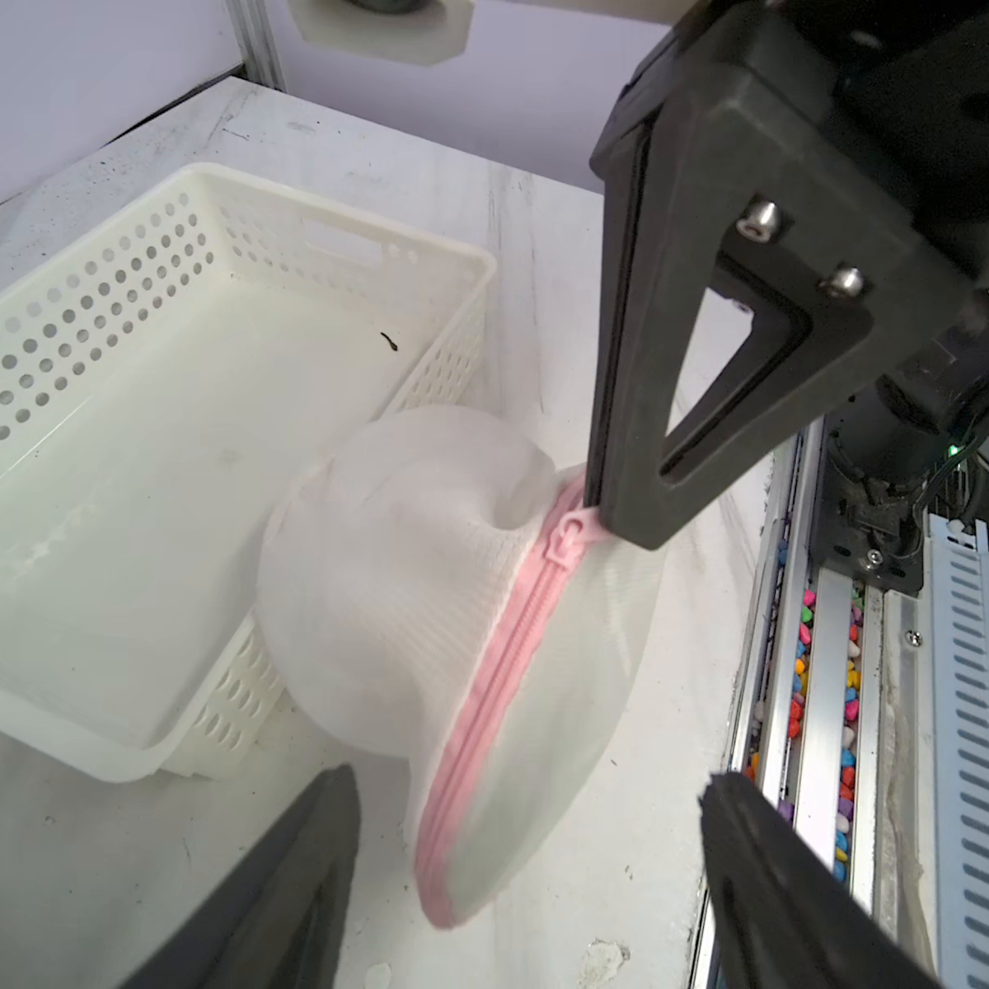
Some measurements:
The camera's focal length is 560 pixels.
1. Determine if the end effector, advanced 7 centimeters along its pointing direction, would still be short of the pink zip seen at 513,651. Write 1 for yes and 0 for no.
0
